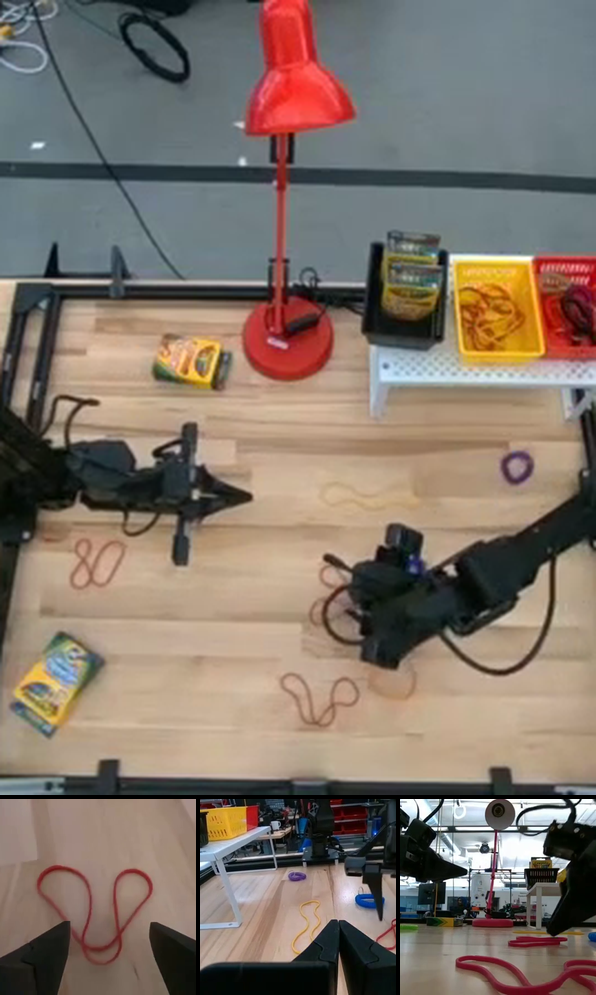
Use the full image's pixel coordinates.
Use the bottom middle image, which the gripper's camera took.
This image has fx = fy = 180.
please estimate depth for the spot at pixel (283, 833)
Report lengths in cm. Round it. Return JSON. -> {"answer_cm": 181}
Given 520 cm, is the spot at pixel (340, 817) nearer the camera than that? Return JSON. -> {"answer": true}
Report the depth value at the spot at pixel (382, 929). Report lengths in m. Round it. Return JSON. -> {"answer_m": 0.27}
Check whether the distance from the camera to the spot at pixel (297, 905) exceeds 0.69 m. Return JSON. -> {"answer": false}
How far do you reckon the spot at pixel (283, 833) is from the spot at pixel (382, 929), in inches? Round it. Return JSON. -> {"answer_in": 67}
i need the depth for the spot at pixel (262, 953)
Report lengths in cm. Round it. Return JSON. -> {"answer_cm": 27}
